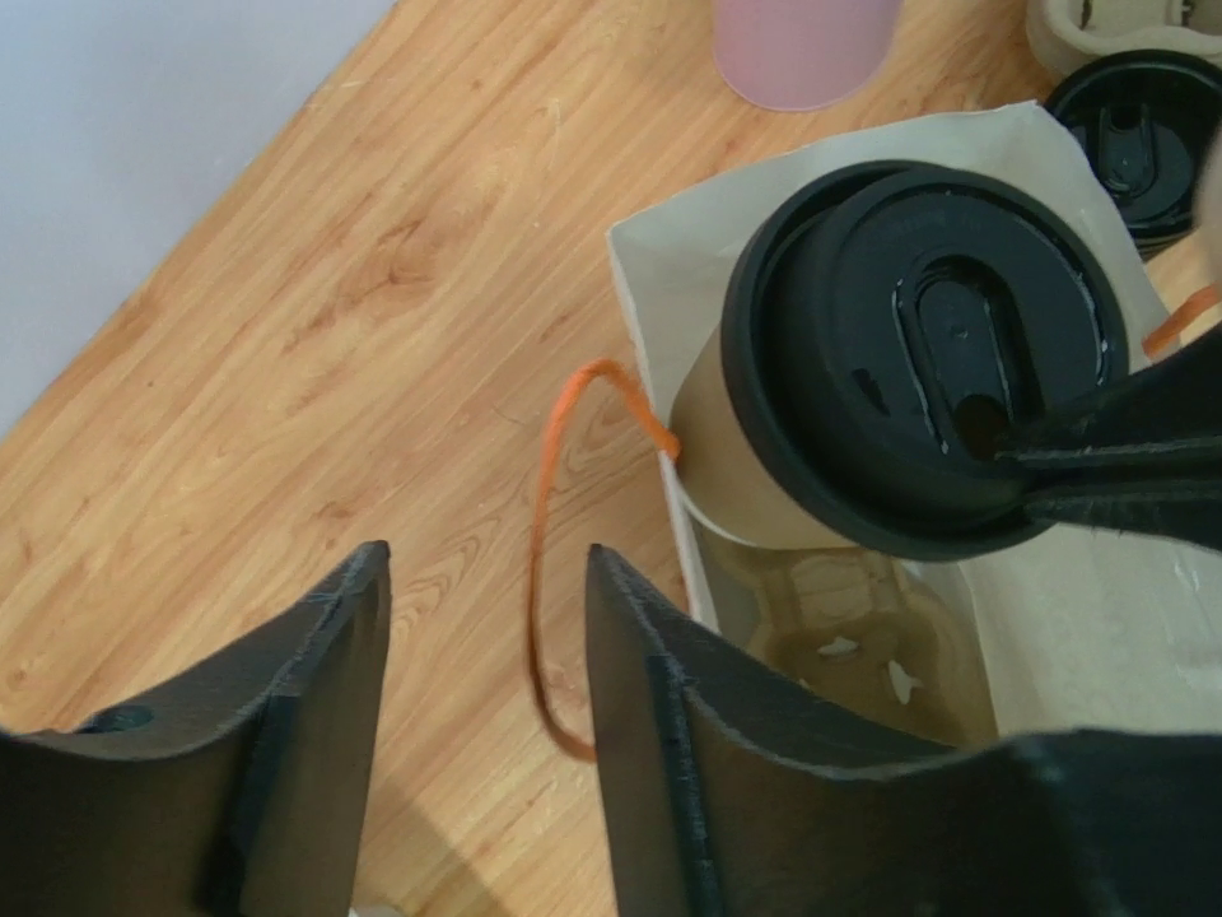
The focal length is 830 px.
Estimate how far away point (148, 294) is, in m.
0.605
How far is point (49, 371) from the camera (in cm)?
60.7
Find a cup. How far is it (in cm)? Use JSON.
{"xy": [798, 46], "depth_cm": 44.0}
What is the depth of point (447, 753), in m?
0.489
